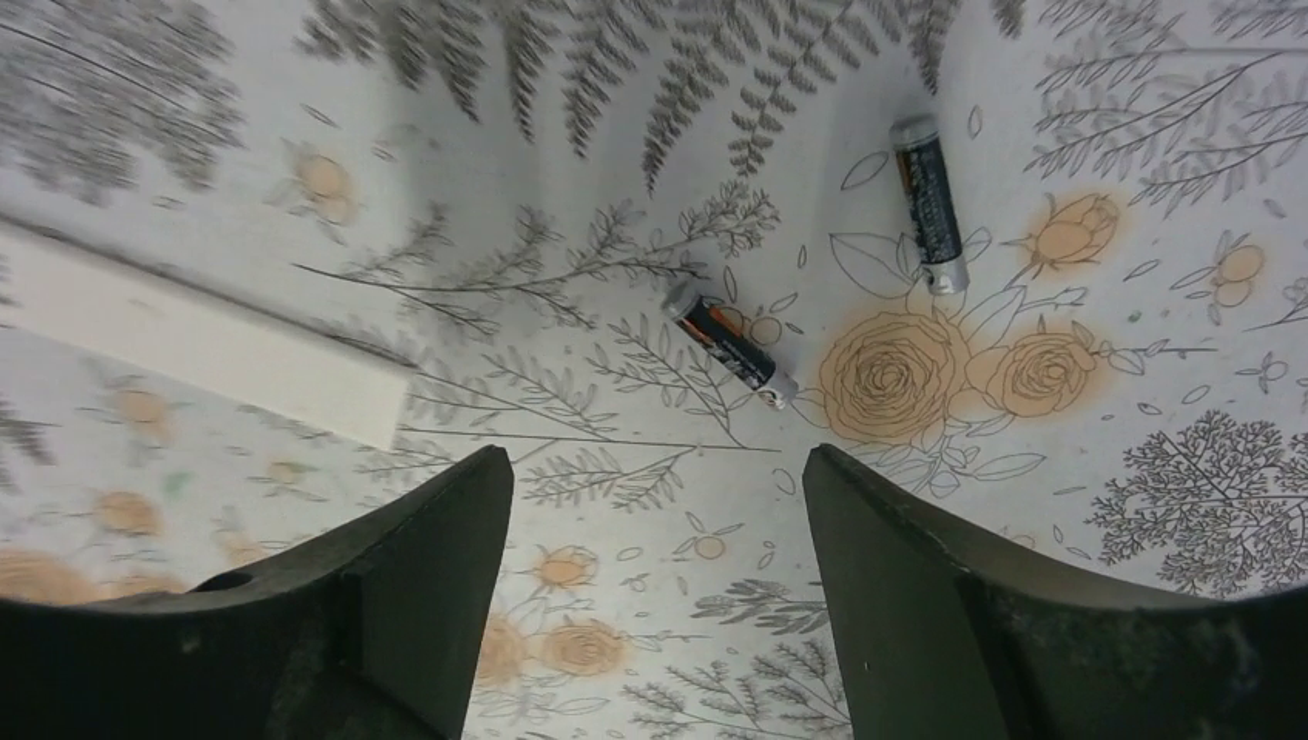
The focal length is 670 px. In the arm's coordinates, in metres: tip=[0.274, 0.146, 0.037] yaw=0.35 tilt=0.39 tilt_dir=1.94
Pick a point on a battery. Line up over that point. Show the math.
Battery: at (915, 134)
Going straight down, the gripper lands at: (659, 378)
Error right in the picture: about 0.057 m
Error up in the picture: about 0.065 m
Picture right, in the arm's axes = (cos(yaw), sin(yaw)) = (cos(0.35), sin(0.35)) = (0.939, 0.343)
Picture up, in the arm's axes = (-sin(yaw), cos(yaw)) = (-0.343, 0.939)
Move = error right * picture right + error up * picture up = 0.057 * (0.939, 0.343) + 0.065 * (-0.343, 0.939) = (0.031, 0.081) m
Goal = tip + move = (0.274, 0.146) + (0.031, 0.081) = (0.305, 0.227) m
Distance to move = sqrt(0.031^2 + 0.081^2) = 0.087 m
Lined up already (within 0.02 m)? 0.087 >= 0.02, so no
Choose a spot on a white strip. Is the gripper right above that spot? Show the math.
White strip: at (93, 301)
Going straight down, the gripper lands at: (659, 378)
Error right in the picture: about -0.150 m
Error up in the picture: about 0.025 m
Picture right, in the arm's axes = (cos(yaw), sin(yaw)) = (cos(0.35), sin(0.35)) = (0.939, 0.343)
Picture up, in the arm's axes = (-sin(yaw), cos(yaw)) = (-0.343, 0.939)
Move = error right * picture right + error up * picture up = -0.150 * (0.939, 0.343) + 0.025 * (-0.343, 0.939) = (-0.149, -0.028) m
Goal = tip + move = (0.274, 0.146) + (-0.149, -0.028) = (0.125, 0.118) m
Distance to move = sqrt((-0.149)^2 + (-0.028)^2) = 0.152 m
Lined up (within 0.02 m)? 0.152 >= 0.02, so no
